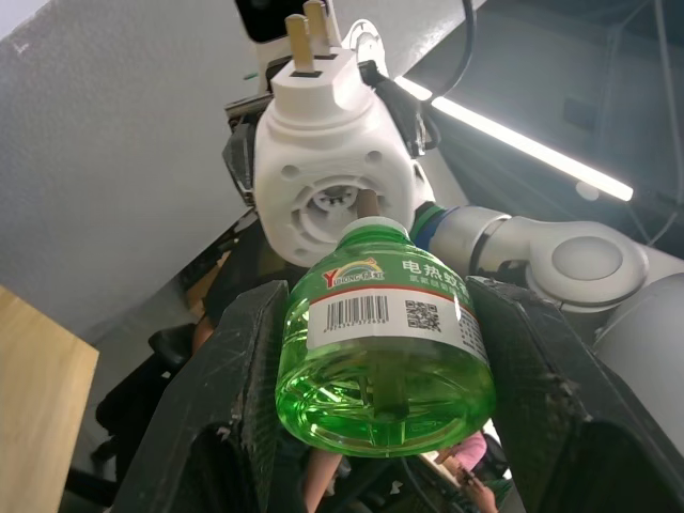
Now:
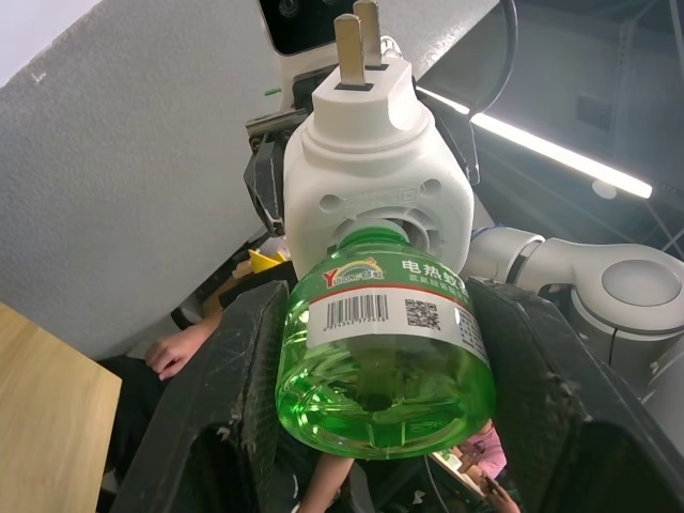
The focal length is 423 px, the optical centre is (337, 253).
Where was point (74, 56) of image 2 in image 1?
[58, 28]
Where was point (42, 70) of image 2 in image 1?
[24, 40]
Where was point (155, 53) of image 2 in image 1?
[142, 30]
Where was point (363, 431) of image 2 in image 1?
moved
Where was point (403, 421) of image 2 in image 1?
on the gripper
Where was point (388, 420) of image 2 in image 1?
on the gripper
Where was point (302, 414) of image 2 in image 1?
on the gripper
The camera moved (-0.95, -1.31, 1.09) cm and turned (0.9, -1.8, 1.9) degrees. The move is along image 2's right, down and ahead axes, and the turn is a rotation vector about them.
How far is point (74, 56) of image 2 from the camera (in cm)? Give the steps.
Match in image 1: (58, 28)
Lens distortion: small
Corrected for the turn = (58, 28) rotated by (-0.9, 1.8, -1.9) degrees = (72, 50)
Parallax in y = 50 - 56 = -6 px, too small to triangulate
Depth ≈ 51.1 cm
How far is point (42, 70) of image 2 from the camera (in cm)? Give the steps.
Match in image 1: (24, 40)
Lens distortion: small
Corrected for the turn = (24, 40) rotated by (-0.9, 1.8, -1.9) degrees = (40, 63)
Parallax in y = 63 - 70 = -7 px, too small to triangulate
Depth ≈ 50.1 cm
